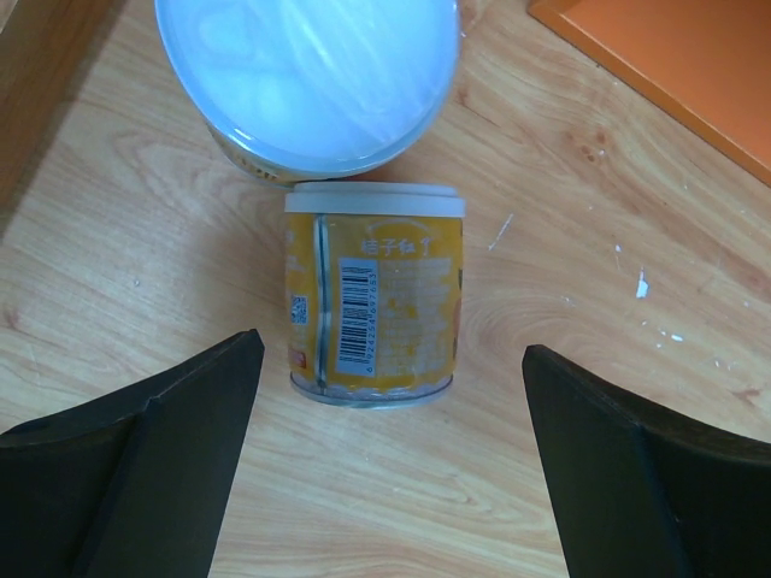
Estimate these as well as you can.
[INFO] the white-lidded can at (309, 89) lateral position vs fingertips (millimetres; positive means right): -20
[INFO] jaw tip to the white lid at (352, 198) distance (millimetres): 50
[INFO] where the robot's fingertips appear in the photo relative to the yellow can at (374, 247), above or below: below
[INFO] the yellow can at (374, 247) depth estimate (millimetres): 148
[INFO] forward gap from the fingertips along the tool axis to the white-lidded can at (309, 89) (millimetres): 29
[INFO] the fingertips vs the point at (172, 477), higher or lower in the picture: higher
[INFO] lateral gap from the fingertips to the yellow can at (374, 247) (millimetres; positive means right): -6
